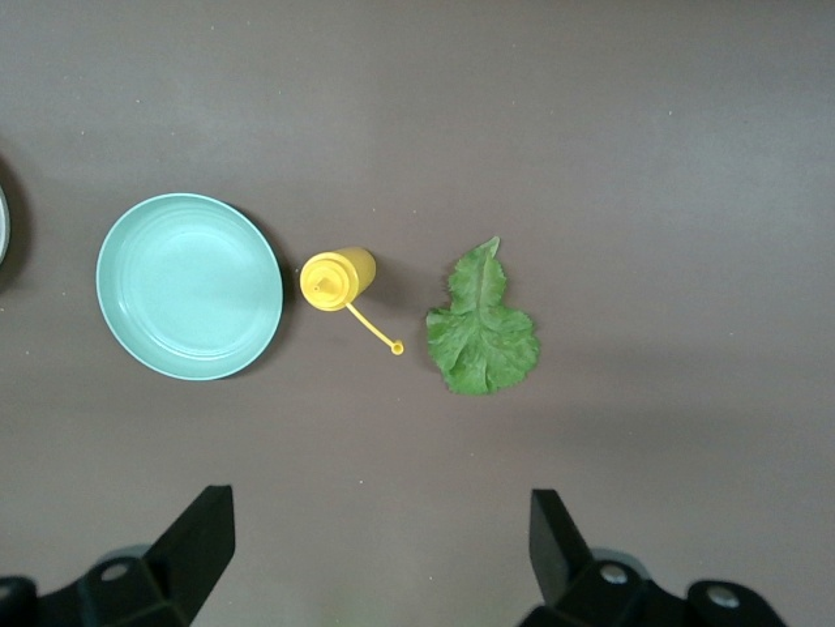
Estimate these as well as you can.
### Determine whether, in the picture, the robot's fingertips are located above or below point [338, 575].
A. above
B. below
A

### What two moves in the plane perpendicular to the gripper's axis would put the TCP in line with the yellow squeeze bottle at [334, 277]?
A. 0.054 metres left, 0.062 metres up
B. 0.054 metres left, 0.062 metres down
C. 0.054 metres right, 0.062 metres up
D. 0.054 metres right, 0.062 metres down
A

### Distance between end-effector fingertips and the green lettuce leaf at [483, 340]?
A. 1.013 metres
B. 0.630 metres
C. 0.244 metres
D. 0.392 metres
D

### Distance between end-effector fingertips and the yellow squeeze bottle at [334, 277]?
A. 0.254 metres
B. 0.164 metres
A

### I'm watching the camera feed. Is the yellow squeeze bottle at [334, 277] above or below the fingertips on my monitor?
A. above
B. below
A

